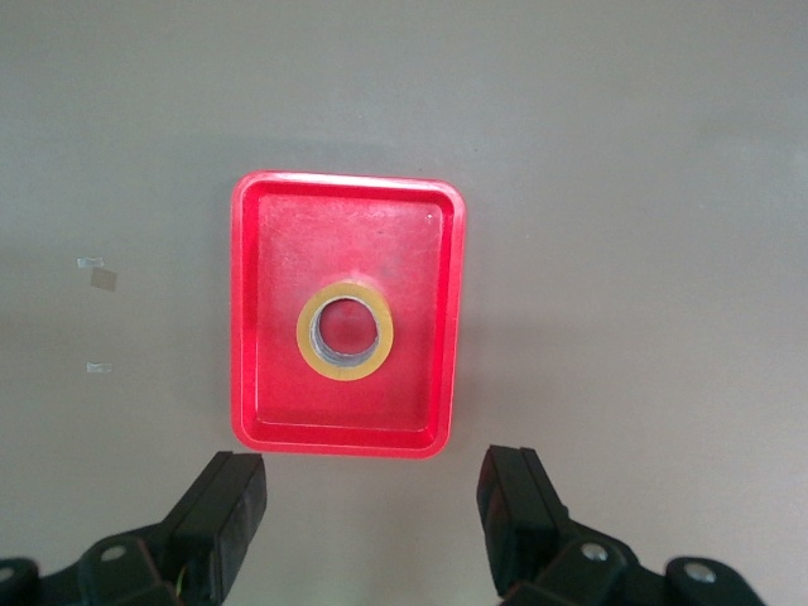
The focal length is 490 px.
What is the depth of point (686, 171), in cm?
57.4
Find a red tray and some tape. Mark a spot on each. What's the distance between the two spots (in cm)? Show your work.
Red tray: at (346, 261), depth ≈ 58.8 cm
Tape: at (335, 365), depth ≈ 55.8 cm
Gap in the image plane ≈ 12.1 cm
Depth gap = 58.8 - 55.8 = 3.0 cm
Distance = sqrt(gap in the image plane^2 + depth gap^2) = sqrt(12.1^2 + 3.0^2) = 12.5 cm
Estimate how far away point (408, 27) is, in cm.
54.7
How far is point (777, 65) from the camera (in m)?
0.56
